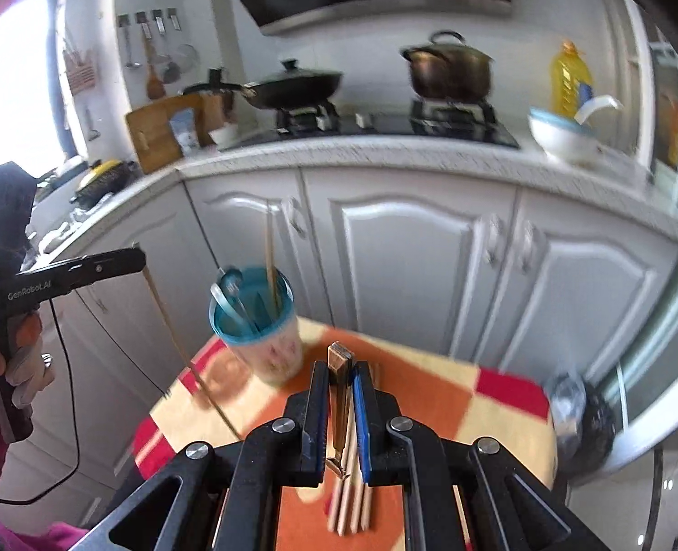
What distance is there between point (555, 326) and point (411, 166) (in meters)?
0.50

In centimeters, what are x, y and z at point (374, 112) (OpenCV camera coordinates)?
(13.4, -60.8, 91.3)

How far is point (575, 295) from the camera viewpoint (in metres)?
0.45

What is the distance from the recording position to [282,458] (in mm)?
67

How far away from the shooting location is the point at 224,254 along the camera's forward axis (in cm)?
90.1

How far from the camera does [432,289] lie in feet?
2.06

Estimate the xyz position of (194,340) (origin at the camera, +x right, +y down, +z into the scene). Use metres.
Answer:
(-0.531, 0.232, 0.914)

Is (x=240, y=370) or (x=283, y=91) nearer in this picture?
(x=240, y=370)

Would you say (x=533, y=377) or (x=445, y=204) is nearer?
(x=445, y=204)

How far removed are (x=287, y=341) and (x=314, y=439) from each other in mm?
292

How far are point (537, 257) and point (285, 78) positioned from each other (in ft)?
2.40

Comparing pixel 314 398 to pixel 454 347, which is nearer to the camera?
pixel 314 398

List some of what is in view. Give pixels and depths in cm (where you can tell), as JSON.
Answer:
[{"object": "black bag", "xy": [591, 422]}, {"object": "wooden handled utensil", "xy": [340, 413]}, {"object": "cup", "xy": [259, 336]}, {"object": "metal spoon", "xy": [231, 278], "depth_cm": 37.6}, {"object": "table", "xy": [446, 386], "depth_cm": 35.4}]

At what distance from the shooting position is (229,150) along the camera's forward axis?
0.69 m

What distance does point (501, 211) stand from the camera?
442 mm

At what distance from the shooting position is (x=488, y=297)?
565 millimetres

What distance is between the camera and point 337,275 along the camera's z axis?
2.412ft

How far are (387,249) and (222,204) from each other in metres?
0.49
